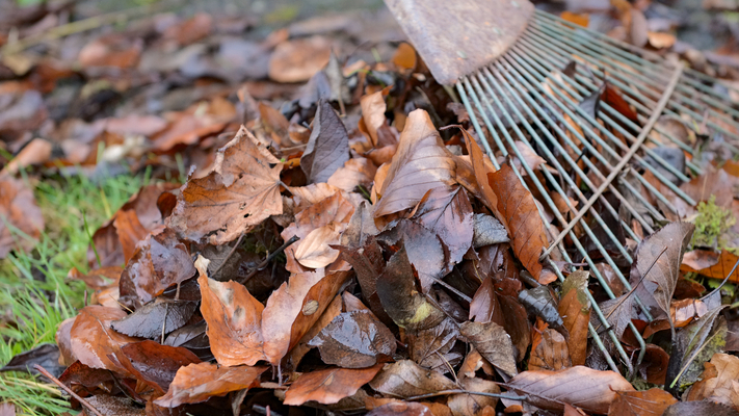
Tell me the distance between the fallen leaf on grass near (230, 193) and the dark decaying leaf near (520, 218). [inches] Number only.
9.1
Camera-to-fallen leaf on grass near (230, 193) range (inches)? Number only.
22.1
